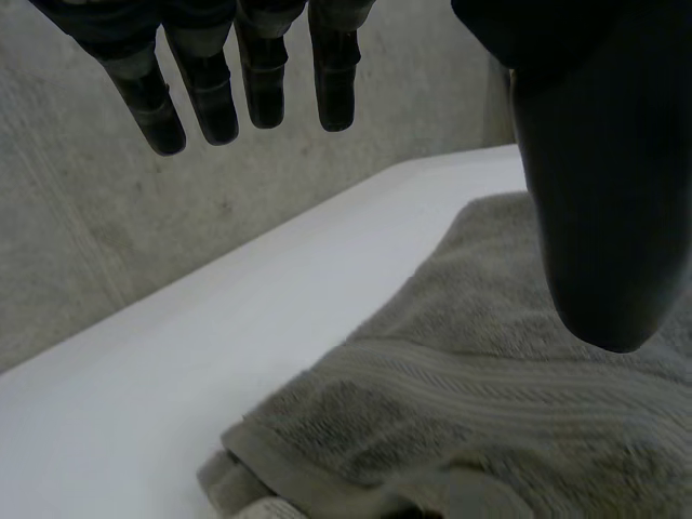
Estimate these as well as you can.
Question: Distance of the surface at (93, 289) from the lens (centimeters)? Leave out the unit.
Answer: 60.0

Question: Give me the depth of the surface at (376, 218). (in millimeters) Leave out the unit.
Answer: 704

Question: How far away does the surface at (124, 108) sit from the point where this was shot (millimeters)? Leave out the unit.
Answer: 612

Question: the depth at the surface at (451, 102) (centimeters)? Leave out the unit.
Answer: 111.3

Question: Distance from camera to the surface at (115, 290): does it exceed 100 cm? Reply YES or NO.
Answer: NO

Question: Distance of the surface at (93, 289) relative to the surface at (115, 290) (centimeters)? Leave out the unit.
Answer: 2.8

